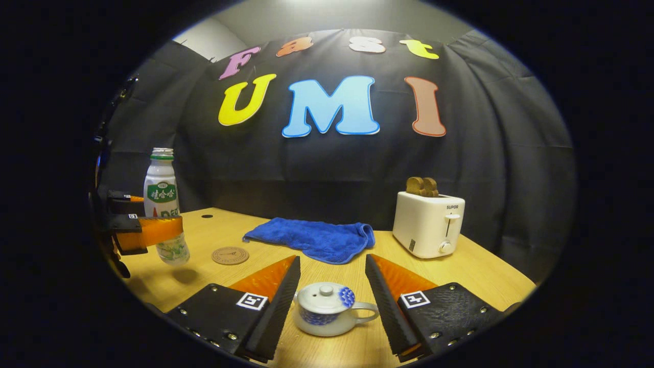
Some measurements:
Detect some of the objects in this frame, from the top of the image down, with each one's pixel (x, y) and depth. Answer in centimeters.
1. blue letter M: [352, 95], 53.9 cm
2. yellow letter U: [228, 115], 60.5 cm
3. white toaster: [428, 227], 30.1 cm
4. blue towel: [330, 244], 40.1 cm
5. round brown coaster: [226, 255], 30.2 cm

